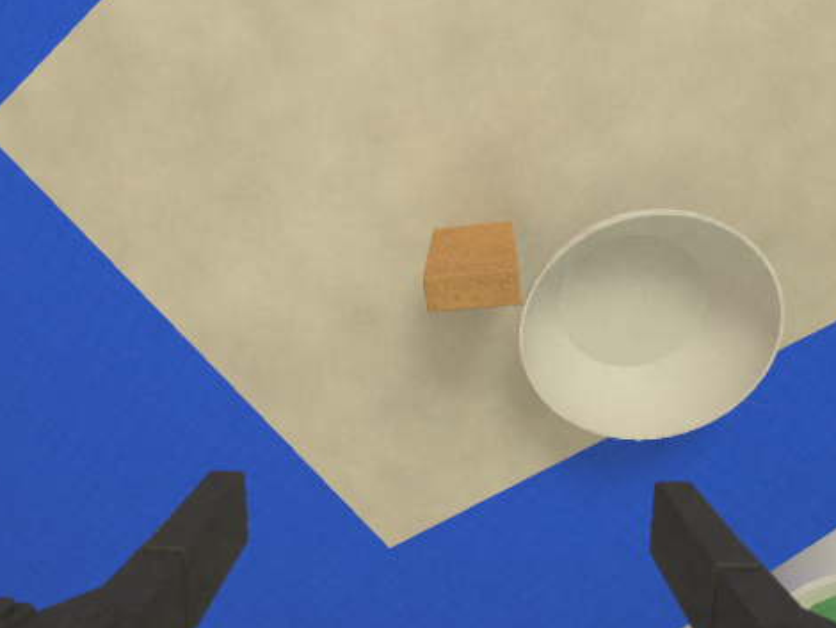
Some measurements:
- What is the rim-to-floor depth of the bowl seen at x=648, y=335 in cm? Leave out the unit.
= 3.7
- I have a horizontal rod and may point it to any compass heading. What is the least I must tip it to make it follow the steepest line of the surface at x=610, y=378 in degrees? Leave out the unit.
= 46
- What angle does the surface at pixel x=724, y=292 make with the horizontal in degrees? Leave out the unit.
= 47
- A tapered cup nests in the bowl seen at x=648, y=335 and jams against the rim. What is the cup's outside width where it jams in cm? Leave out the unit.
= 12.3
